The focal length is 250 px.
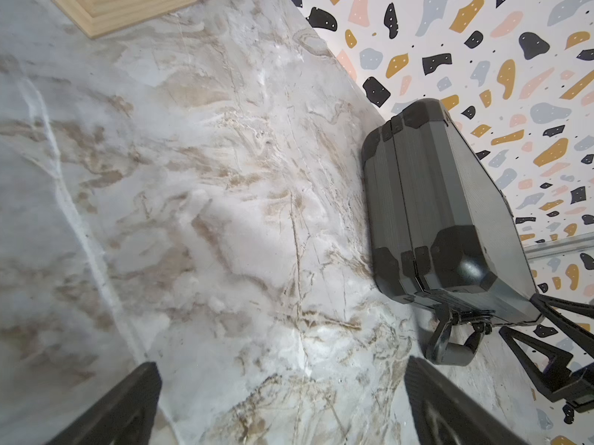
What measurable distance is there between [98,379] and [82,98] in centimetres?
13.9

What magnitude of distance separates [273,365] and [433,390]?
113 mm

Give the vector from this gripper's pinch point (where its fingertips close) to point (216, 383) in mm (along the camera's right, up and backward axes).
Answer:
(-41, -32, -44)

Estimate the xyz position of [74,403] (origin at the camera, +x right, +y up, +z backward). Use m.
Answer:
(-0.094, -0.071, -0.097)

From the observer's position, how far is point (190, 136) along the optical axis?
0.177 meters

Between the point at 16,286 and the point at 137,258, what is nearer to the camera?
the point at 16,286

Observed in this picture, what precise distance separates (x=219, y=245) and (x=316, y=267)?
0.307 ft

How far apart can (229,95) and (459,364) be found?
1.310ft

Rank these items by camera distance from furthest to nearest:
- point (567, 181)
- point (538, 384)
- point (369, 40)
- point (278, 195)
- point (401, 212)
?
1. point (567, 181)
2. point (369, 40)
3. point (538, 384)
4. point (401, 212)
5. point (278, 195)

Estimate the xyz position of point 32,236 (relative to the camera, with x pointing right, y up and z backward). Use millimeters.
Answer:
(-118, -6, -105)

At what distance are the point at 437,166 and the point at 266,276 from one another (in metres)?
0.200

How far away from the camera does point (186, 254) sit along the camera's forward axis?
0.488 feet

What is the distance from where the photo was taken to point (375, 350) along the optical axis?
0.246 m

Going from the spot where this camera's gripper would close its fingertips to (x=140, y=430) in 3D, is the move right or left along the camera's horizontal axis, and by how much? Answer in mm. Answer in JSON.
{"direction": "left", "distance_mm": 46}

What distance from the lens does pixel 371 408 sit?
21.7cm

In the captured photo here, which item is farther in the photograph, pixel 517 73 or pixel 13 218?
pixel 517 73

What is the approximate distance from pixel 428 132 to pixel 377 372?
0.237 metres

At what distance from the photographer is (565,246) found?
0.705 metres

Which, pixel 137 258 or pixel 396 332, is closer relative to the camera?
pixel 137 258

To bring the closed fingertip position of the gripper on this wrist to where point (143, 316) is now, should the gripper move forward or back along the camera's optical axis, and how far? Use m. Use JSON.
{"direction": "forward", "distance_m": 0.031}

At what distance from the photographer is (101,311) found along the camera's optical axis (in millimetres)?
113

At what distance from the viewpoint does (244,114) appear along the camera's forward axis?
0.730 feet

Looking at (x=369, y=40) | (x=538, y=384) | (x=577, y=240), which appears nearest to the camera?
(x=538, y=384)

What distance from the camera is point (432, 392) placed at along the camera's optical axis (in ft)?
0.261

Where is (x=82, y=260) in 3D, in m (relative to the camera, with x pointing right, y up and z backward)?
(-0.104, -0.017, -0.114)

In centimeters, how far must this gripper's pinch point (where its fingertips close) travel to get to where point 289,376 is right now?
9.1

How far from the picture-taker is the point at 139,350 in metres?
0.118
